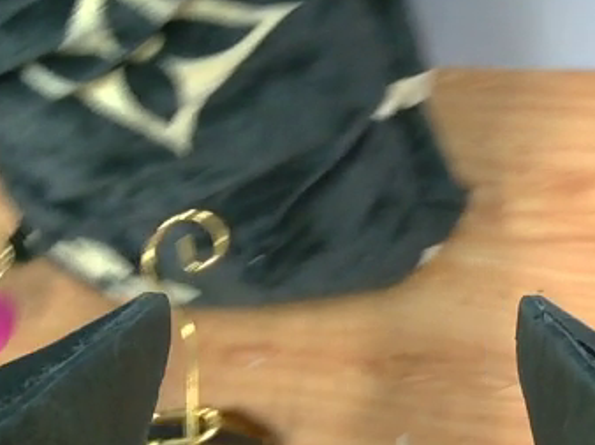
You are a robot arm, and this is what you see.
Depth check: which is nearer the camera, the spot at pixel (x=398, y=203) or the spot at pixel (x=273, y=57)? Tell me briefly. The spot at pixel (x=273, y=57), I think.
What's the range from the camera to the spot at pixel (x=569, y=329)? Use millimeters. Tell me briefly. Somewhere near 116 mm.
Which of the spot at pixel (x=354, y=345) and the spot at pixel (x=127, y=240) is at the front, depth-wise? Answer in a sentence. It's the spot at pixel (x=127, y=240).
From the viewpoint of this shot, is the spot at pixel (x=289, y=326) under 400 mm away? nope
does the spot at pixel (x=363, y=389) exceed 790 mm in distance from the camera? nope
